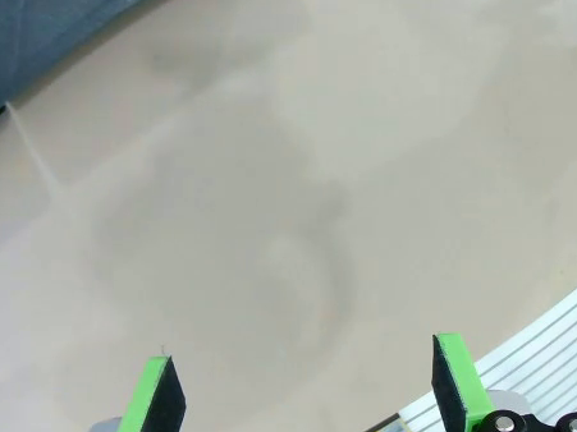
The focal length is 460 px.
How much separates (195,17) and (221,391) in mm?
299

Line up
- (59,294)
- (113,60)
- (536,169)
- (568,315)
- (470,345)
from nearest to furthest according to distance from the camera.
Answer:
(113,60), (59,294), (536,169), (470,345), (568,315)

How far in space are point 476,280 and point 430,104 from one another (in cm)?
16.0

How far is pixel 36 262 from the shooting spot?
327 mm

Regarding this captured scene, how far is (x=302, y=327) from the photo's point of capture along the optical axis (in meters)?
0.370

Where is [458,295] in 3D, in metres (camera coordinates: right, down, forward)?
(0.149, 0.070, 0.385)

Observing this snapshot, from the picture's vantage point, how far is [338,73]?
12.86 inches

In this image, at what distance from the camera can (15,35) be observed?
0.743 feet

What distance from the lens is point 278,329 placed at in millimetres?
368

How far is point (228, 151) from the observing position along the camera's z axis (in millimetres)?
329

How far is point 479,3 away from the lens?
327 mm

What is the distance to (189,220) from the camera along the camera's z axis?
13.27 inches

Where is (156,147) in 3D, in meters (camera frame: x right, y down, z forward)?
(-0.094, -0.049, 0.321)

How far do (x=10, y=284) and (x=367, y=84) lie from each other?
1.055ft

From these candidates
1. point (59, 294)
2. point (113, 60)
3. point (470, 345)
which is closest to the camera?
point (113, 60)

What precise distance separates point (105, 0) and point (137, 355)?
0.269 meters

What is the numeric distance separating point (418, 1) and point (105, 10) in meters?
0.226

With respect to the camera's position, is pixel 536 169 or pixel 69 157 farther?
pixel 536 169

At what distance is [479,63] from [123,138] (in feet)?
0.919

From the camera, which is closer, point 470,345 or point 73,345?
point 73,345

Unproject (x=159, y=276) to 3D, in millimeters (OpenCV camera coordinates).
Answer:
(-99, 46, 344)

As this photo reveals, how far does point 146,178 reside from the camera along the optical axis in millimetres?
325

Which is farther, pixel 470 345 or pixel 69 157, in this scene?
pixel 470 345
